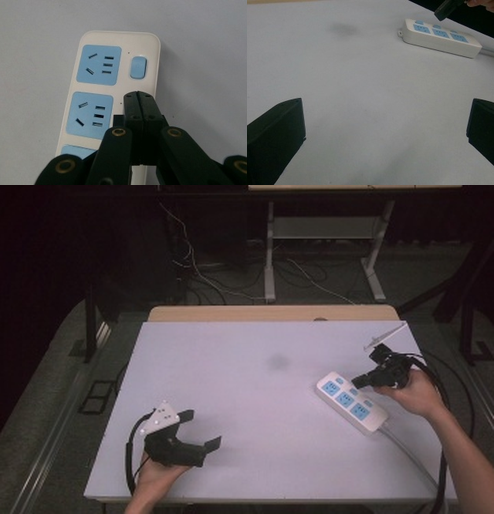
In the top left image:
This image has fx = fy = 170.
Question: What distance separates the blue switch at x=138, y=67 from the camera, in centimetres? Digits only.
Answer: 13.2

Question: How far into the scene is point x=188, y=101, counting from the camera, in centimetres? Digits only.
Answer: 15.1

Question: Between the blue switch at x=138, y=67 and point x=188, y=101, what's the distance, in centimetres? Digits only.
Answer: 5.7

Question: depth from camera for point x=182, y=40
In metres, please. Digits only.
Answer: 0.163

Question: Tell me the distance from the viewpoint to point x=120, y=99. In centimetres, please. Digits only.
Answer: 12.9

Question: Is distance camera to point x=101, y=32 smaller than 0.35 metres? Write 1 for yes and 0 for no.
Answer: 1

